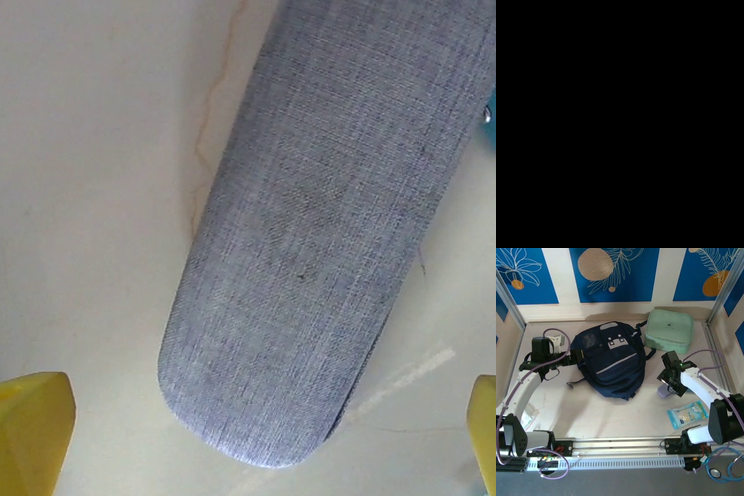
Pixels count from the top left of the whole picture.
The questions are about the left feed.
Compared with the fingertips, the grey fabric case near <326, 214> sits off to the side by 14 mm right.
In the gripper's frame, the grey fabric case near <326, 214> sits relative to its pointing line, up or down, at 22 mm up.
The scene depth at the grey fabric case near <326, 214> is 122 mm.
